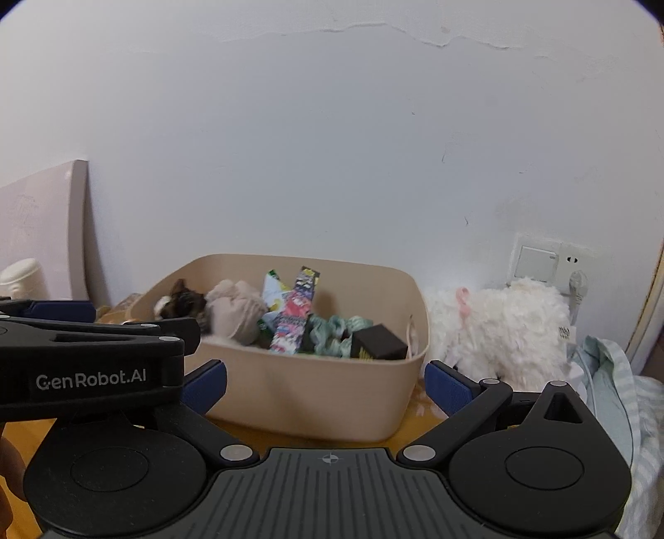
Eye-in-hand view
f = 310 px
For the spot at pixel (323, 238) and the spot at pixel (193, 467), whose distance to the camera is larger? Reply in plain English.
The spot at pixel (323, 238) is deeper.

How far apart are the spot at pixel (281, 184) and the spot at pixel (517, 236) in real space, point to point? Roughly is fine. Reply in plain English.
Somewhere around 33cm.

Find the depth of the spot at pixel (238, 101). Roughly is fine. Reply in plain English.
34cm from the camera.

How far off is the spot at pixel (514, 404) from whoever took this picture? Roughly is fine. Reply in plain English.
Depth: 8cm.

